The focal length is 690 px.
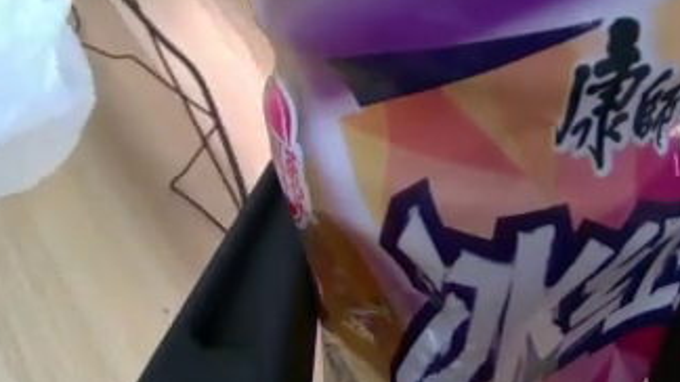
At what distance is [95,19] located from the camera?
62.8 centimetres

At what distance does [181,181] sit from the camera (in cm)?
49.9

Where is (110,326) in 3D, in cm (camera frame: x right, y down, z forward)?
(-10.7, 6.4, 33.8)

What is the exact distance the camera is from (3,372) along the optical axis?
0.916ft

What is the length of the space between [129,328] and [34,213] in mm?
80

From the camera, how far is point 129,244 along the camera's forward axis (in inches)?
15.80

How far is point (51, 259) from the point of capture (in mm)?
349

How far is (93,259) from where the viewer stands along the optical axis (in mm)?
371

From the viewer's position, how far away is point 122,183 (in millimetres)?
446

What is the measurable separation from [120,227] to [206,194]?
11.0 cm

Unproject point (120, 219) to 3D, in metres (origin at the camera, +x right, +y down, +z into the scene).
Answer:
(-0.125, 0.016, 0.414)

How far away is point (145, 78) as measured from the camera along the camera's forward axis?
23.30 inches

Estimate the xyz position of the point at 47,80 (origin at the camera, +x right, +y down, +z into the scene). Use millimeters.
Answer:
(-132, -51, 325)

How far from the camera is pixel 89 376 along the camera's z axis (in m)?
0.305
